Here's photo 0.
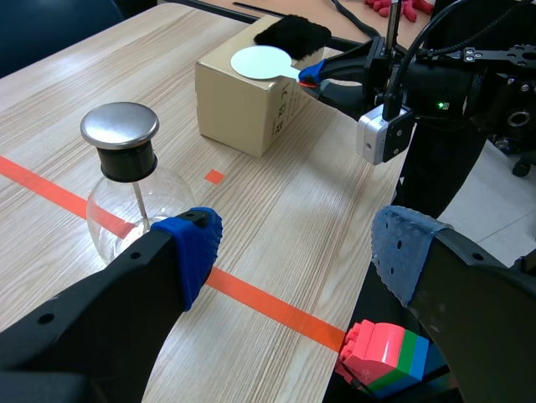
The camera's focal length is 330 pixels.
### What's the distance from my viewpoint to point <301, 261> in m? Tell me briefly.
Its depth is about 0.341 metres.

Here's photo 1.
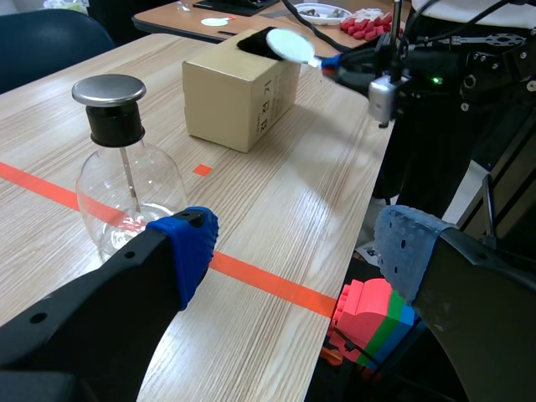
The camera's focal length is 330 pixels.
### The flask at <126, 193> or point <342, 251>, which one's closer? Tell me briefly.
The flask at <126, 193> is nearer.

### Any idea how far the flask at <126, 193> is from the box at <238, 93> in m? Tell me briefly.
Roughly 0.200 metres in a straight line.

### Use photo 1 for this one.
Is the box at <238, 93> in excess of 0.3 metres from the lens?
yes

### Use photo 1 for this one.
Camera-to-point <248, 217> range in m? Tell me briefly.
0.365 metres or so.

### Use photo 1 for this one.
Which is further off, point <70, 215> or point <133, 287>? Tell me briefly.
The more distant is point <70, 215>.

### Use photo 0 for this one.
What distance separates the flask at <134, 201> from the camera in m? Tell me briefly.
The depth is 0.251 metres.

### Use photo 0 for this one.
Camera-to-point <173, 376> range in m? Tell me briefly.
The depth is 0.264 metres.

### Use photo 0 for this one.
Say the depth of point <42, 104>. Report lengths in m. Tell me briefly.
Around 0.466 metres.

